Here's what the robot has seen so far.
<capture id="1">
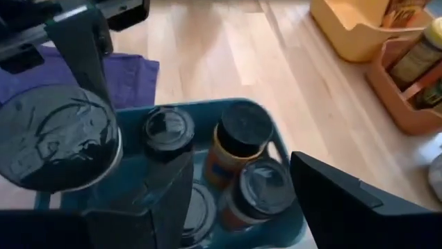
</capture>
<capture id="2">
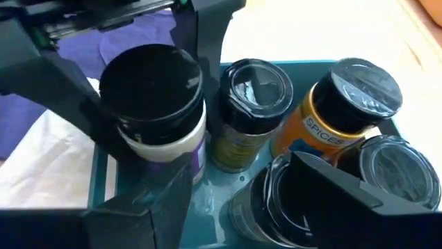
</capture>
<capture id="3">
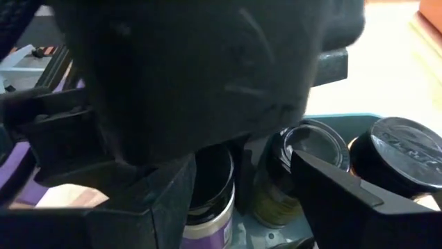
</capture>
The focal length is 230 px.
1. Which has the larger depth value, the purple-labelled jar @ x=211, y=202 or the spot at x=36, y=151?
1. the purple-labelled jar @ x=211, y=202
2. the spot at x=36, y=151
1. the purple-labelled jar @ x=211, y=202
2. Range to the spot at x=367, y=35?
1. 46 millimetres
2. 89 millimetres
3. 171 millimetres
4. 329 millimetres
4. 329 millimetres
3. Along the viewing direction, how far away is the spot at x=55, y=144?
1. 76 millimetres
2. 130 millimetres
1. 76 millimetres
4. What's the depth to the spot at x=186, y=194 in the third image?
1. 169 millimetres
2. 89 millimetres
2. 89 millimetres
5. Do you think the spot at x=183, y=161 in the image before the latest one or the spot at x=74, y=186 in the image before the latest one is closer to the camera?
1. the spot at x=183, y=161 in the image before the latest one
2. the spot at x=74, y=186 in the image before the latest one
1. the spot at x=183, y=161 in the image before the latest one
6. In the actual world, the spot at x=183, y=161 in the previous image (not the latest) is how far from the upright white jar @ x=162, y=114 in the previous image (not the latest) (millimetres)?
21 millimetres
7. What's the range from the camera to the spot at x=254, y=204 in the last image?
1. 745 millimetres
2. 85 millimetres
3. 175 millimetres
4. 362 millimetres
3. 175 millimetres
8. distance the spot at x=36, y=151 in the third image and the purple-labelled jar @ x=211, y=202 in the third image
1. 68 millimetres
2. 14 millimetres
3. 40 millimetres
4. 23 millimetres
1. 68 millimetres
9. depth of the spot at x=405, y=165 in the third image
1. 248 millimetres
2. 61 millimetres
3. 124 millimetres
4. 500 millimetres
3. 124 millimetres
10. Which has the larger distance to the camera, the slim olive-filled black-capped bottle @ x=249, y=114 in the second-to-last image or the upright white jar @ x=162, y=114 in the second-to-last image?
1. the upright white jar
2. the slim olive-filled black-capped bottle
2. the slim olive-filled black-capped bottle
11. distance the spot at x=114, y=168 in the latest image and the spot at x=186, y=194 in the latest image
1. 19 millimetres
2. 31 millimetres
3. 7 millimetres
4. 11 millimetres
2. 31 millimetres
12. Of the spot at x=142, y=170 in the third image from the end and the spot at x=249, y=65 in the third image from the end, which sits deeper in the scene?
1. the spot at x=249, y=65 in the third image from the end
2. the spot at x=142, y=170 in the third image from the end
1. the spot at x=249, y=65 in the third image from the end
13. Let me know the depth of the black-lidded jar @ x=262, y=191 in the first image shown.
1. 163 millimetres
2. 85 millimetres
1. 163 millimetres
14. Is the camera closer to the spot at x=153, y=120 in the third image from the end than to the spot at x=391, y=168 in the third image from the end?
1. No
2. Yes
2. Yes
